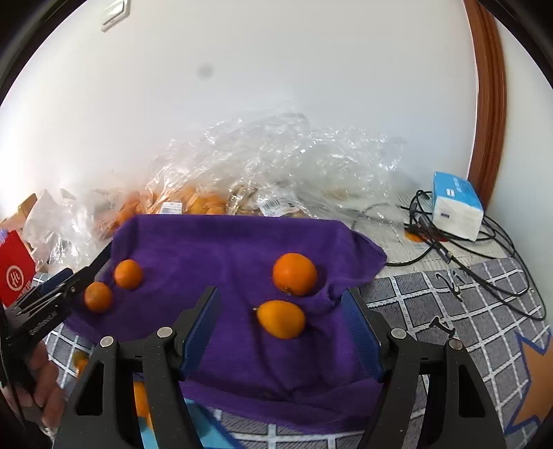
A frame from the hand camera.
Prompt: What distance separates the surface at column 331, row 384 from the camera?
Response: 4.9 in

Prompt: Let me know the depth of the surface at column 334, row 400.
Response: 3.8 in

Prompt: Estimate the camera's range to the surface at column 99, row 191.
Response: 12.4 in

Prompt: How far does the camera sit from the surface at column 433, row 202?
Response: 11.7 in

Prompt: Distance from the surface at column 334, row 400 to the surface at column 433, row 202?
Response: 13.5 in

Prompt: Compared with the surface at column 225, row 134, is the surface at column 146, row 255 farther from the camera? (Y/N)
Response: N

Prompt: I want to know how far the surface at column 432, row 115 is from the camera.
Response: 11.4 in

